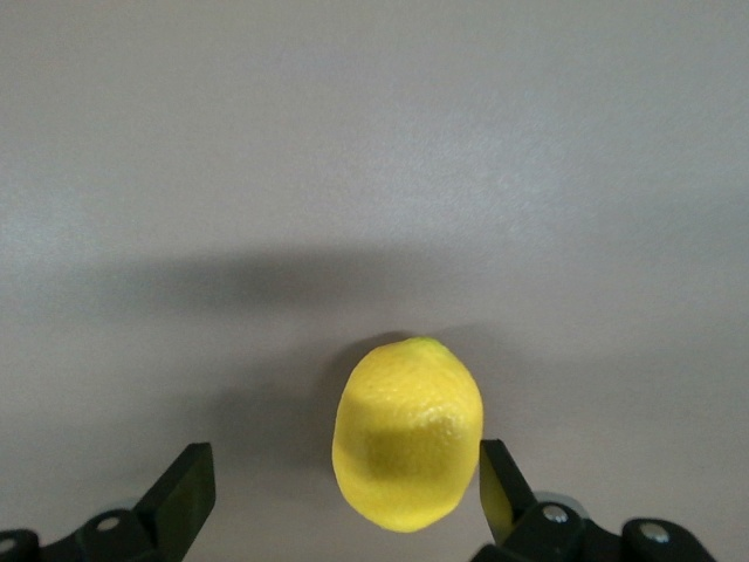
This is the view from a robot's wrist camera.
Is it a move to the right to line the TCP up with the lemon near (409,432)?

Yes.

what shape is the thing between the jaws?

oval, roughly egg-shaped

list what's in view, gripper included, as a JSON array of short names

["lemon", "gripper jaws", "grey surface"]

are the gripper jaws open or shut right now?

open

